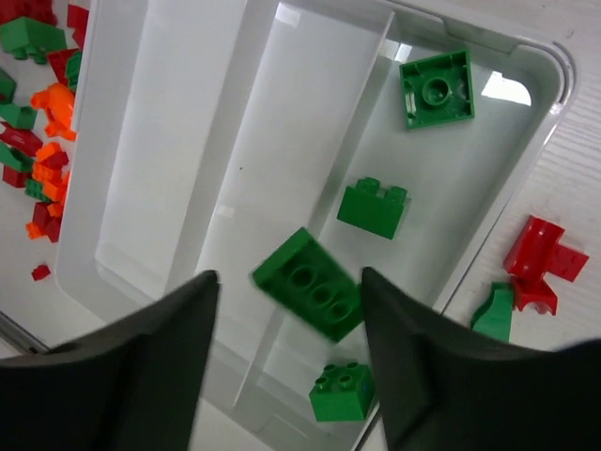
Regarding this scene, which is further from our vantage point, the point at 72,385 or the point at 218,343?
the point at 218,343

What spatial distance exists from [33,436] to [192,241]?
21.5cm

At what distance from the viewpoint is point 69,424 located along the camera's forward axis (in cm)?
6.1

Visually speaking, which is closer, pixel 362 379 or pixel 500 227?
pixel 500 227

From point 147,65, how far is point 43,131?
13.7cm

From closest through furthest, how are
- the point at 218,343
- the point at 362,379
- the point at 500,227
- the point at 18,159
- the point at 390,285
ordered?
1. the point at 390,285
2. the point at 500,227
3. the point at 362,379
4. the point at 218,343
5. the point at 18,159

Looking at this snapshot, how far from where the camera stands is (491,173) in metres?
0.196

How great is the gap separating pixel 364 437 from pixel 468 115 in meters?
0.186

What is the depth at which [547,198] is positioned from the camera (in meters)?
0.196

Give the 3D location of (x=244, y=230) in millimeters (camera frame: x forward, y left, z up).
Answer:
(262, 41, -2)

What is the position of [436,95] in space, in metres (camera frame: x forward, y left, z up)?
(0.180, -0.065, 0.065)

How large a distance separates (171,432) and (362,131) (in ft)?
0.573

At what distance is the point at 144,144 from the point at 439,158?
0.214 m

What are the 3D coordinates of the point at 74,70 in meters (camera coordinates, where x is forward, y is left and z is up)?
(0.281, 0.175, 0.120)

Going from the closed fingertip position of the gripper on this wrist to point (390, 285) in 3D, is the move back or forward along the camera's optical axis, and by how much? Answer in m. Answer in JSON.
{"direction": "back", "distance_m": 0.031}

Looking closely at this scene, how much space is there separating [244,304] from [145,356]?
0.189 meters

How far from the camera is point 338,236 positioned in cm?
23.5

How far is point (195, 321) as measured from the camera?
0.414 feet

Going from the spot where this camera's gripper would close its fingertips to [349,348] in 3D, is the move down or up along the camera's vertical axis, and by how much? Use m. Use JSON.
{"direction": "down", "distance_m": 0.061}

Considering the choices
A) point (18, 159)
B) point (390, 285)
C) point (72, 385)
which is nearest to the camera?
point (72, 385)

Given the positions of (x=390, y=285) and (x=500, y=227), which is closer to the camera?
(x=390, y=285)

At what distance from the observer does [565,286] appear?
0.654 feet

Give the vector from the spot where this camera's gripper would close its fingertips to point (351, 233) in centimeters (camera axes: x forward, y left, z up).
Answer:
(8.3, -3.6, 1.6)

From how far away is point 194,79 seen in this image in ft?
0.843

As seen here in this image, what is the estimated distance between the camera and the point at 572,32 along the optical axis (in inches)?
7.09

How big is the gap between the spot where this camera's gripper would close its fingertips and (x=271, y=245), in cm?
10.9

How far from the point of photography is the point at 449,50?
0.187 meters
